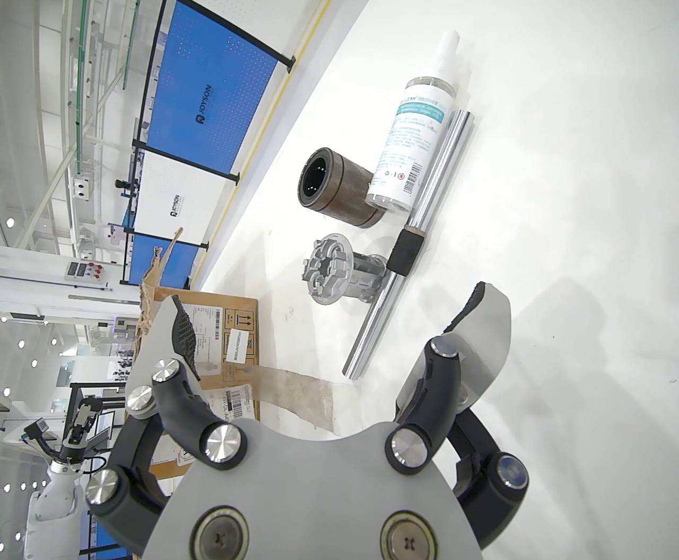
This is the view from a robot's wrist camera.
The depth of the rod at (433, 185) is 0.186 m.
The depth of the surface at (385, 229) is 0.236 m.
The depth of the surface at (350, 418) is 0.232 m.
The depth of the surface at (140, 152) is 2.748 m.
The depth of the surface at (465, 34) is 0.194 m.
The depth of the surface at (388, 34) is 0.272 m.
